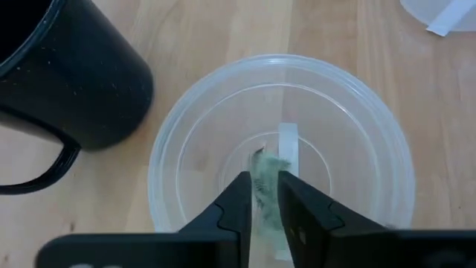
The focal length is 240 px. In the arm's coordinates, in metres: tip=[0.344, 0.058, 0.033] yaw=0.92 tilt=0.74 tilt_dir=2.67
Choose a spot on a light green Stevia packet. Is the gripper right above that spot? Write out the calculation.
Light green Stevia packet: at (265, 195)
Going straight down, the gripper lands at: (266, 188)
Offset right in the picture ≈ -0.001 m
Offset up in the picture ≈ -0.003 m
Picture right, in the arm's axes = (cos(yaw), sin(yaw)) = (cos(0.92), sin(0.92)) = (0.606, 0.796)
Picture up, in the arm's axes = (-sin(yaw), cos(yaw)) = (-0.796, 0.606)
Move = offset right * picture right + offset up * picture up = -0.001 * (0.606, 0.796) + (-0.003) * (-0.796, 0.606) = (0.002, -0.003) m
Goal = tip + move = (0.344, 0.058) + (0.002, -0.003) = (0.346, 0.055) m
Length of the move = sqrt(0.002^2 + (-0.003)^2) = 0.004 m
Lined up (within 0.02 m)? 0.004 < 0.02, so yes
